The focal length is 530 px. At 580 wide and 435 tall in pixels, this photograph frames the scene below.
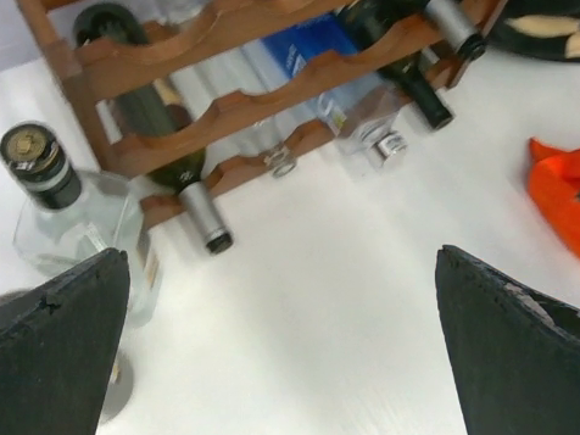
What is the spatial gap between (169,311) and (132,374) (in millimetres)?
66

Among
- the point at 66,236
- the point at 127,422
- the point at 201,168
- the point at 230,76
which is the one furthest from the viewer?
the point at 230,76

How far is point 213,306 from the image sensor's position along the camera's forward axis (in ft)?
1.698

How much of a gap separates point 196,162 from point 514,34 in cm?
40.4

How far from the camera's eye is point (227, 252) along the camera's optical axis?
0.539 meters

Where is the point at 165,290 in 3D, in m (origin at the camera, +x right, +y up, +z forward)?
(-0.123, -0.071, 0.519)

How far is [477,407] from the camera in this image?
119mm

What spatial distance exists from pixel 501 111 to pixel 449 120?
106 millimetres

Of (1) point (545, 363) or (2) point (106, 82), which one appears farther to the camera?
(2) point (106, 82)

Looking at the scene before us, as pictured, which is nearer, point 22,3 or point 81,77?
point 81,77

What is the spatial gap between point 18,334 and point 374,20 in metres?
0.574

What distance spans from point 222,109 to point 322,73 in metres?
0.098

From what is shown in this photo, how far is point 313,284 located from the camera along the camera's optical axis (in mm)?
535

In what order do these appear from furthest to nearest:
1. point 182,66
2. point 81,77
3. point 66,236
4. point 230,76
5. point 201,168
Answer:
point 230,76
point 201,168
point 182,66
point 66,236
point 81,77

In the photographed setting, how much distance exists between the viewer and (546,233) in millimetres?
583

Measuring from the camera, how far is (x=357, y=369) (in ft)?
1.664

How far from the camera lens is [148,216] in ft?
1.698

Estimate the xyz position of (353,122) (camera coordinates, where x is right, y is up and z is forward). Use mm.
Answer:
(63, 95, 521)

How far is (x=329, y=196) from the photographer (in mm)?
576

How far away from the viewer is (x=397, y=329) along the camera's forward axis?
52.6 centimetres

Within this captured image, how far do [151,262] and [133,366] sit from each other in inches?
4.16

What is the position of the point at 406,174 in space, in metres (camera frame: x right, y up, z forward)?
(0.131, 0.049, 0.595)

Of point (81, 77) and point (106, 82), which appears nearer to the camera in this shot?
point (81, 77)
